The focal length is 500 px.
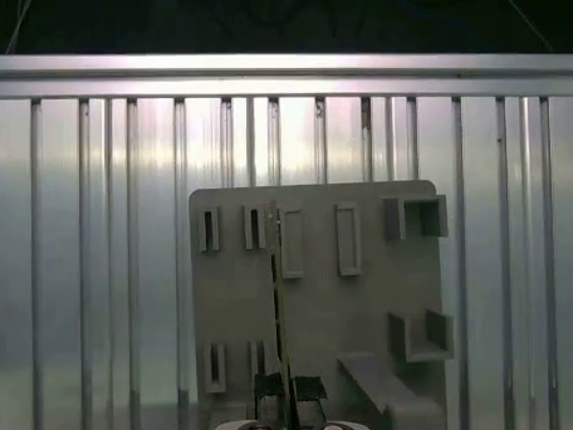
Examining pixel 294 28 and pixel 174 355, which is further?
pixel 294 28

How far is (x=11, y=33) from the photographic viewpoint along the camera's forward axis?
1154 mm

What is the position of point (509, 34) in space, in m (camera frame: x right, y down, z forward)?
(0.575, -0.466, 1.306)

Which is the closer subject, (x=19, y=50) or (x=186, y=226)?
(x=186, y=226)

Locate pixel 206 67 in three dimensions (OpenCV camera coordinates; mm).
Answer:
(-67, -124, 413)

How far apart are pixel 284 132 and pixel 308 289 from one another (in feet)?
0.435

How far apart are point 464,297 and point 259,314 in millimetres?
176

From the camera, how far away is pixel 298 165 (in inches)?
16.62

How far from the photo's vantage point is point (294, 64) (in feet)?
1.381

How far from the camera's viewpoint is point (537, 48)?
1317 mm

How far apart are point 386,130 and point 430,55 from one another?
75 mm

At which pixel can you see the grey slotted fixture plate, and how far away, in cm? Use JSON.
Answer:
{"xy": [357, 313], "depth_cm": 41.6}

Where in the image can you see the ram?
[278,288]

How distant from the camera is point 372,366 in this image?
0.390 metres

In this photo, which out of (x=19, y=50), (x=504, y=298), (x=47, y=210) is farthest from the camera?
(x=19, y=50)

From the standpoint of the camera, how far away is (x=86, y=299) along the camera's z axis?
1.323 ft

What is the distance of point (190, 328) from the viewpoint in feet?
1.347

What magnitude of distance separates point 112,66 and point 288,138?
15.9 cm

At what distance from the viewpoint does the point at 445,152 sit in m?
0.436
